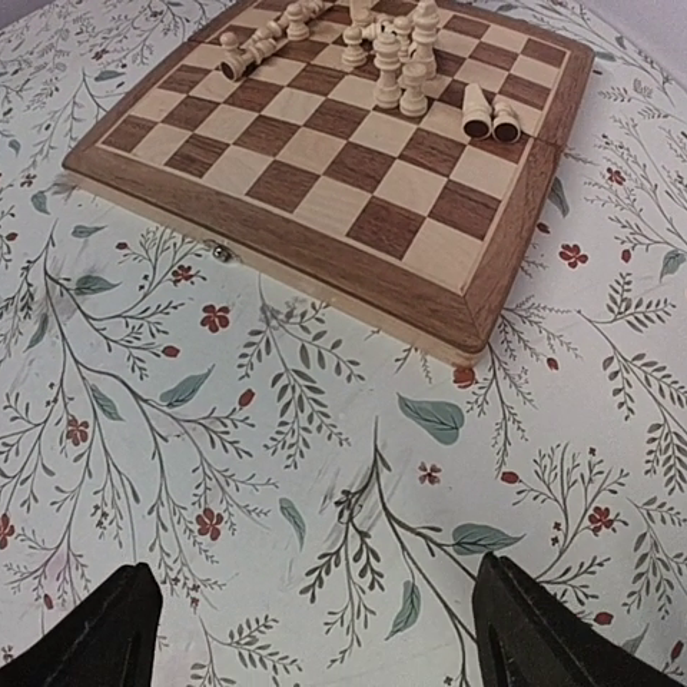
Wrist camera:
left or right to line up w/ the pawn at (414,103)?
right

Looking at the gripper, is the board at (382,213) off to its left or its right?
right

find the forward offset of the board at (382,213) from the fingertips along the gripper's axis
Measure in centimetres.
17.7

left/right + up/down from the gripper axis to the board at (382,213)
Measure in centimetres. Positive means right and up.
(3.7, 4.4)

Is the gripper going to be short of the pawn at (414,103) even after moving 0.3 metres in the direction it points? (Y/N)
N

